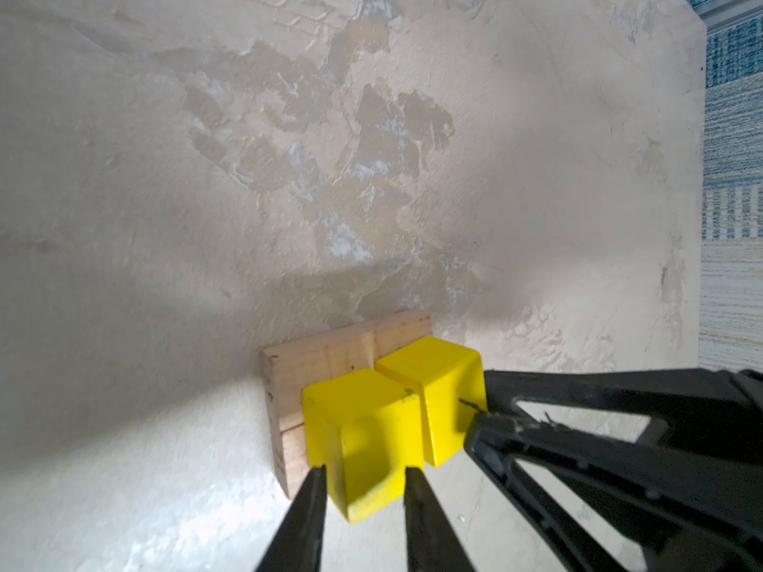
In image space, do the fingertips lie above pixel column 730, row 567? yes
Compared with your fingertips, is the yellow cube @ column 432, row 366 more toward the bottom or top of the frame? top
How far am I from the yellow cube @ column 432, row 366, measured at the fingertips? 4.1 centimeters
